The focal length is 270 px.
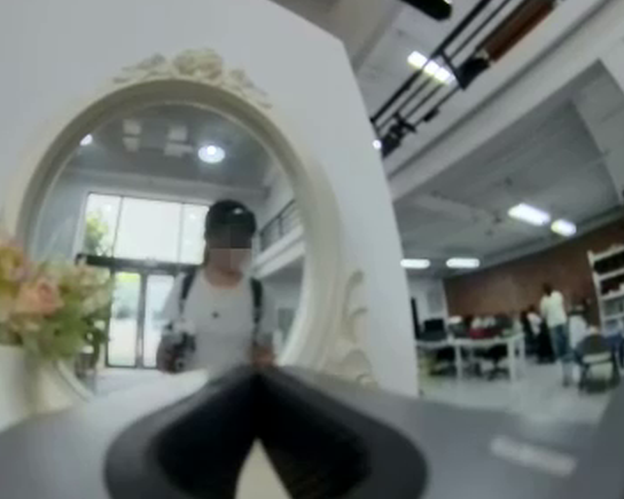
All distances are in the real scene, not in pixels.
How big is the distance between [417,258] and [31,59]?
619.8 centimetres

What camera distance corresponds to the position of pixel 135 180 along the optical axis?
0.365 m

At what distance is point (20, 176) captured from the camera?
0.721ft

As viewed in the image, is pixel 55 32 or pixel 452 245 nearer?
pixel 55 32

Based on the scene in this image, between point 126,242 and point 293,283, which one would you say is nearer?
point 126,242

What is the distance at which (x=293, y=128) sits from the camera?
48.3cm

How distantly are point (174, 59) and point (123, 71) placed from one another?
0.325ft

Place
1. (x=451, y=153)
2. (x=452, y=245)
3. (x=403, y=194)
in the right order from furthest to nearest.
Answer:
(x=452, y=245) → (x=403, y=194) → (x=451, y=153)

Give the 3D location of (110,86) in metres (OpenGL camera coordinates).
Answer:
(-0.325, 0.278, -0.316)

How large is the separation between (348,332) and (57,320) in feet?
1.274

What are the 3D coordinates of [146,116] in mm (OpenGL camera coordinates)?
(-296, 248, -391)

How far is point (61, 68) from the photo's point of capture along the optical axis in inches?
11.30

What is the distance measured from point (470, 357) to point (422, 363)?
38.03 inches

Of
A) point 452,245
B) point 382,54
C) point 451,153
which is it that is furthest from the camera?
point 452,245

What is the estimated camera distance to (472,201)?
12.187 feet

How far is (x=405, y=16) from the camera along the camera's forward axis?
375.2 centimetres

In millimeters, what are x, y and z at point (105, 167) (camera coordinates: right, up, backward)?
(-333, 134, -339)

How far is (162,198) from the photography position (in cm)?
38.4

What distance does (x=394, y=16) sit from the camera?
3.027 m

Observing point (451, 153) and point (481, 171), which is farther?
point (481, 171)

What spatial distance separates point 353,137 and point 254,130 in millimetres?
265

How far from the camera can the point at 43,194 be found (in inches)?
10.29

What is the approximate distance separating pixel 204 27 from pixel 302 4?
15.105ft
